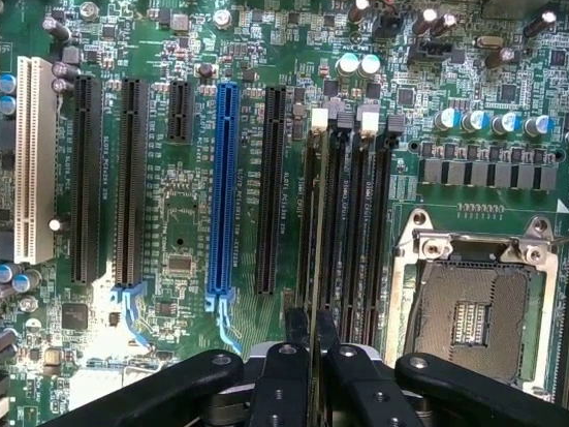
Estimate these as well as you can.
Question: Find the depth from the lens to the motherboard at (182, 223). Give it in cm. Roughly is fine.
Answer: 18

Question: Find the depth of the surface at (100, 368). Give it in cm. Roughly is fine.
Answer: 18

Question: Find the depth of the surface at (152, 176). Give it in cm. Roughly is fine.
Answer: 18

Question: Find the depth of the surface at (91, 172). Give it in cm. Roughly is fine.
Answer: 17

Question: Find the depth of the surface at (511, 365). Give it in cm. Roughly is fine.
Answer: 19

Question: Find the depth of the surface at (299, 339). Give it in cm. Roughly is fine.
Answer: 13

